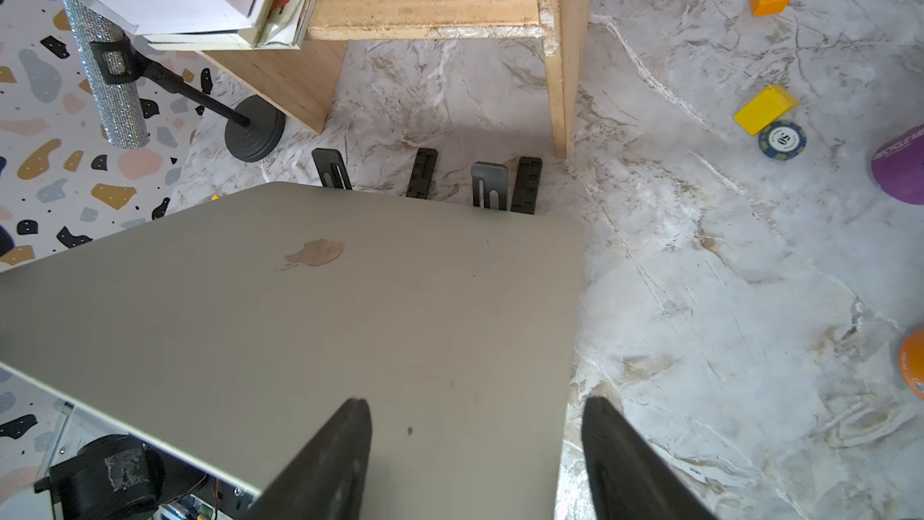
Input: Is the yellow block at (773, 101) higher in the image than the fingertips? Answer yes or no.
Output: yes
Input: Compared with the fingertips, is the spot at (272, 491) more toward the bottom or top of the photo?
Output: bottom
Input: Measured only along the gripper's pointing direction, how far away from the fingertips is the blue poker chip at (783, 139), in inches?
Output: roughly 11.8 in
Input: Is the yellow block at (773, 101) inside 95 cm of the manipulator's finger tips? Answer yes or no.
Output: yes
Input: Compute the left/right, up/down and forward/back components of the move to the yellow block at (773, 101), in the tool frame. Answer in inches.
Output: right: 12.0 in, up: 1.3 in, forward: 12.2 in
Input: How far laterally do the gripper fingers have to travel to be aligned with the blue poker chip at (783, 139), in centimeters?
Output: right: 32.2 cm
